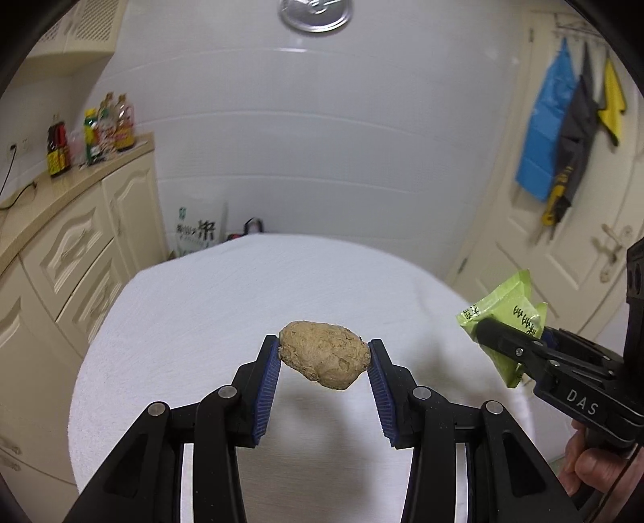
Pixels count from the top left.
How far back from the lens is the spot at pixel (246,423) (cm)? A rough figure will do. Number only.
6
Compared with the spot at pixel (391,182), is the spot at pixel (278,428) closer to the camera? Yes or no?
yes
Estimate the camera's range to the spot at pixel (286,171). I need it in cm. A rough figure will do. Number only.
80
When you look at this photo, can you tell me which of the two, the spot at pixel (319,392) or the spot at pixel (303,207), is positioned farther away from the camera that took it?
spot at pixel (303,207)
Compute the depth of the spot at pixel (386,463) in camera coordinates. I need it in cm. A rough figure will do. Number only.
18
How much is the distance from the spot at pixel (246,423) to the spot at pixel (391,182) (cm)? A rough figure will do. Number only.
86
